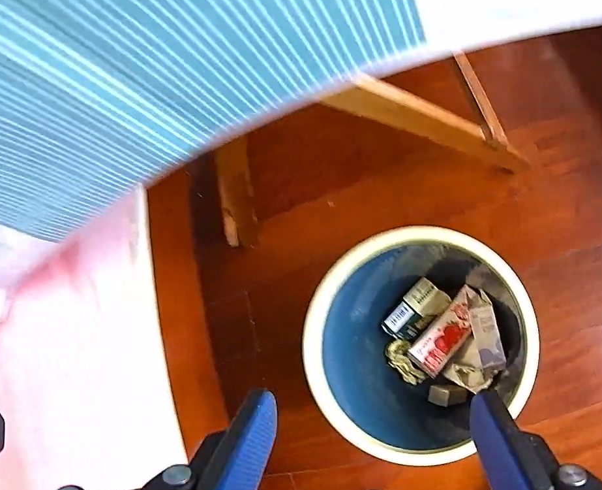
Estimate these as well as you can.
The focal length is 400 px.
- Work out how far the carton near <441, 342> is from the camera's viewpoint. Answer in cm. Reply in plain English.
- The carton near <441, 342> appears at a camera distance of 52.2cm.
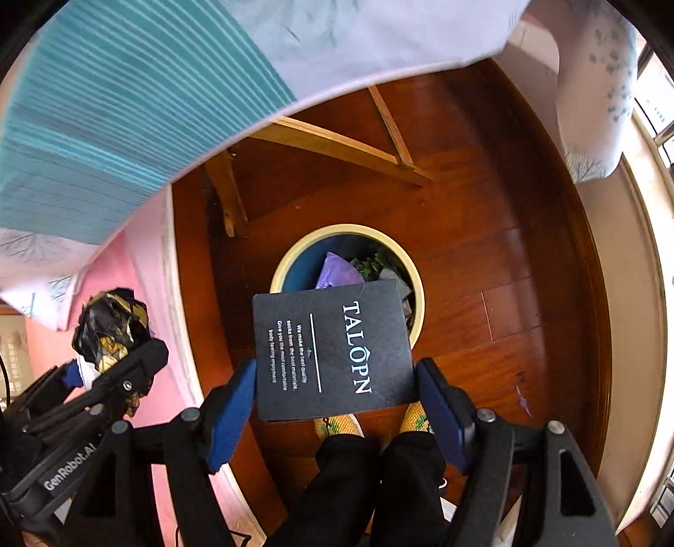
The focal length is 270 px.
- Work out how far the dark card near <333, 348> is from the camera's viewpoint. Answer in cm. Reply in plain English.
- The dark card near <333, 348> appears at a camera distance of 11.3cm.
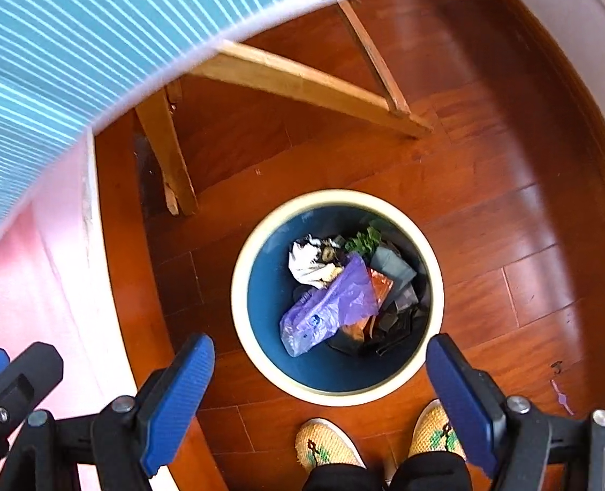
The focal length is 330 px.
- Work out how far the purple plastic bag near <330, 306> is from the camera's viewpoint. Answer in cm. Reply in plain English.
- The purple plastic bag near <330, 306> appears at a camera distance of 43.4cm.
